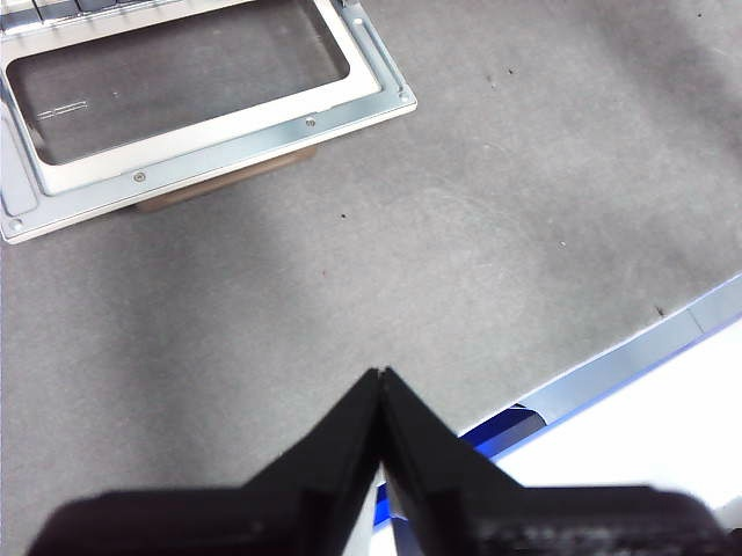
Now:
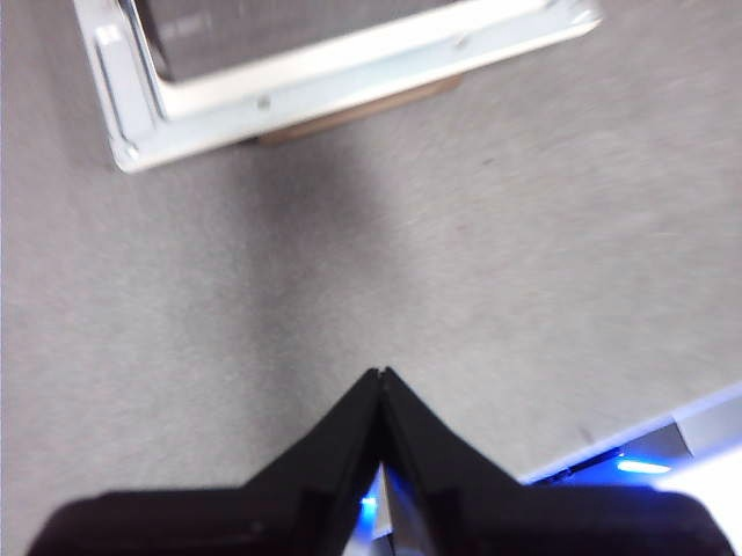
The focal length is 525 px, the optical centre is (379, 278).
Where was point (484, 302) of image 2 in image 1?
[347, 333]
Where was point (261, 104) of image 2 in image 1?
[137, 177]
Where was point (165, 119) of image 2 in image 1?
[47, 195]
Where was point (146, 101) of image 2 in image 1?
[29, 181]
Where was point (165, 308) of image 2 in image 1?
[53, 366]
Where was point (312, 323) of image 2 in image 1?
[197, 366]
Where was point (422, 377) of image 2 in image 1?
[299, 401]
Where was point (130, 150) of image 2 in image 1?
[14, 223]
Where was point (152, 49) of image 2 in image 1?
[33, 134]
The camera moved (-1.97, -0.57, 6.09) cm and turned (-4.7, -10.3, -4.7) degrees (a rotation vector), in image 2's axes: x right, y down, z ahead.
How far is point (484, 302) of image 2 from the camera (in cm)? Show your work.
In image 1: (347, 333)
Lens distortion: small
With the camera's turn undone = (347, 333) rotated by (4.7, 10.3, 4.7) degrees = (439, 291)
Shift in x = 439 − 484 = -45 px
Pixels from centre = 439 − 379 = 60 px
Depth = (focal length × move right − pixels from centre × move ahead) ÷ shift = (525 × (-1.97) − 60 × 6.09) ÷ (-45) = (-1034.25 − 365.4) ÷ (-45) = -1399.65 ÷ (-45) = 31.1 cm
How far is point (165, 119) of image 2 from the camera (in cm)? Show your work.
In image 1: (47, 195)
Lens distortion: small
With the camera's turn undone = (47, 195) rotated by (4.7, 10.3, 4.7) degrees = (171, 138)
Shift in y = 138 − 119 = 19 px
Pixels from centre = 138 − 278 = -140 px
Depth = (focal length × move down − pixels from centre × move ahead) ÷ shift = (525 × (-0.57) − (-140) × 6.09) ÷ 19 = (-299.25 − (-852.6)) ÷ 19 = 553.35 ÷ 19 = 29.1 cm
